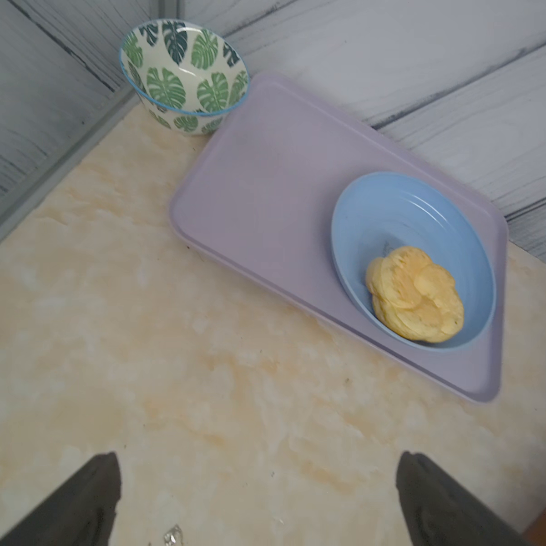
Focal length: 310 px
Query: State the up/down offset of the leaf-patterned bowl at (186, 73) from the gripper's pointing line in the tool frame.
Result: up 13.6 centimetres
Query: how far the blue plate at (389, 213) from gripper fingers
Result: 33.6 centimetres
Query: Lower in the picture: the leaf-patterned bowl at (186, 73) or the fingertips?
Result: the fingertips
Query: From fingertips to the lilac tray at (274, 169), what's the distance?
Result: 30.2 centimetres
